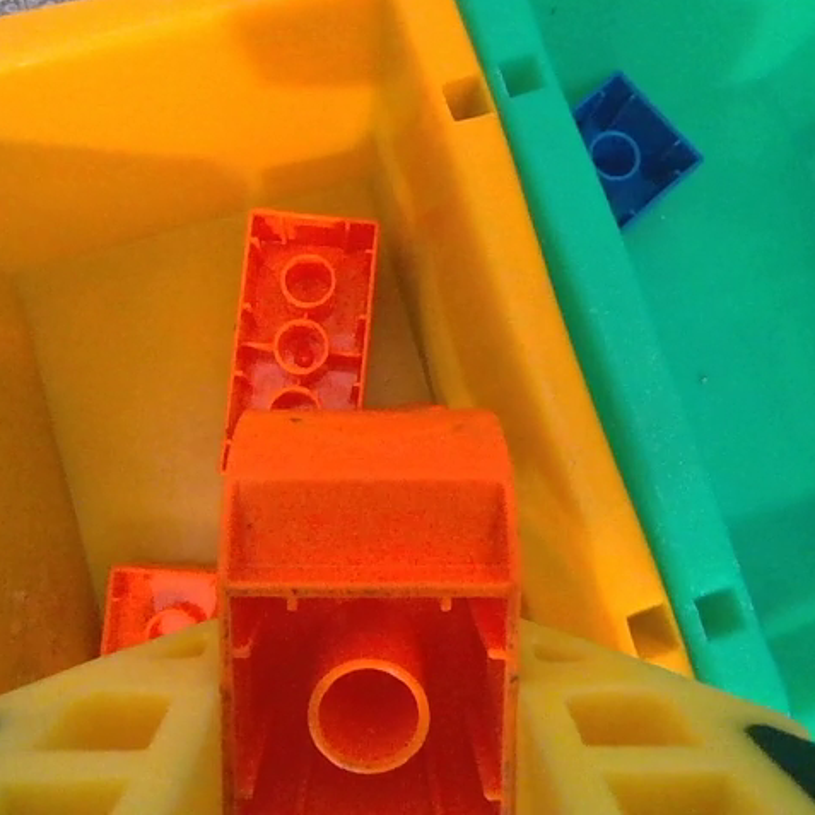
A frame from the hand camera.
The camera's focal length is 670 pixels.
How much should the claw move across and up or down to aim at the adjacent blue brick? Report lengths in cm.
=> 7 right / 6 up
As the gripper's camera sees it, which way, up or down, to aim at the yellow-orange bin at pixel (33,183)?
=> up
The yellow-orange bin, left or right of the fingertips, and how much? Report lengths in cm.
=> 7 left
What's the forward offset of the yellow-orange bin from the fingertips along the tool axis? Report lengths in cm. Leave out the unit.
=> 7
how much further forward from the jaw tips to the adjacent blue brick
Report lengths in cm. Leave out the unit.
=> 11
